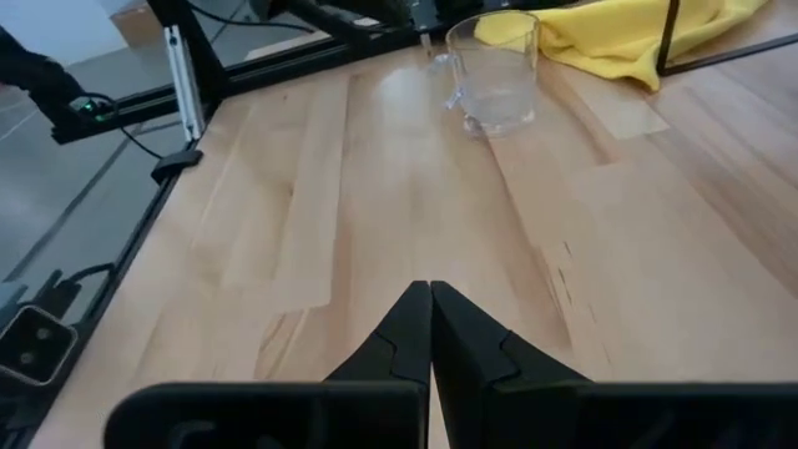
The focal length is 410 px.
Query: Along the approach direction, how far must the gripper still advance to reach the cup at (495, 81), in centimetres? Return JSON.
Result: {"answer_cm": 26.5}
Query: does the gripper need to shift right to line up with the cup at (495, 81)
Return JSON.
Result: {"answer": true}
